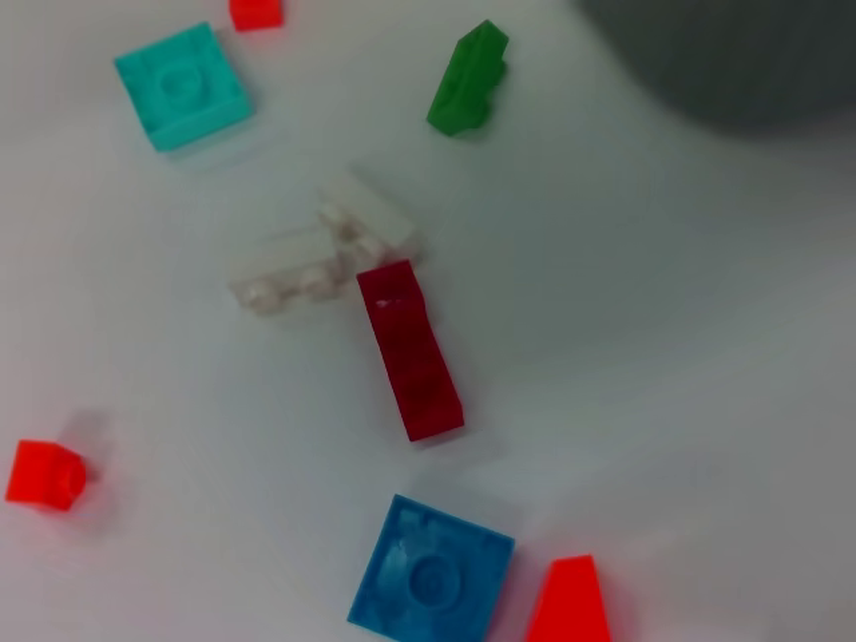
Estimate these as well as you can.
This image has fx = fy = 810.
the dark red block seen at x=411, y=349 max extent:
51 millimetres
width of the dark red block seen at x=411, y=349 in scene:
15 millimetres
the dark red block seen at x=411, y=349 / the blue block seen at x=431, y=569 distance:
57 millimetres
